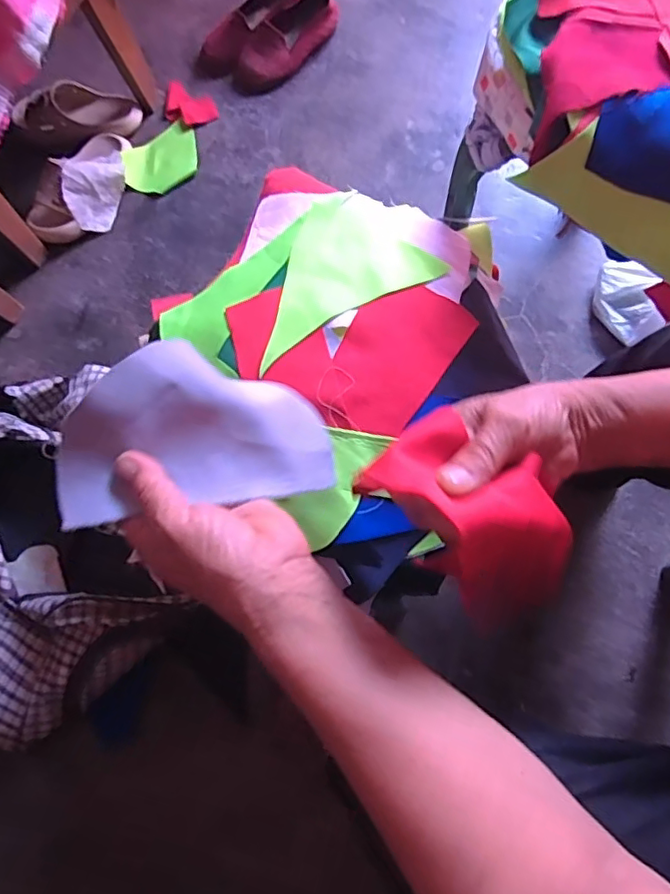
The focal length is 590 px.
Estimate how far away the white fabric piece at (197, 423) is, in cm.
34.9
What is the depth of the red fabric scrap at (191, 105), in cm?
99.3
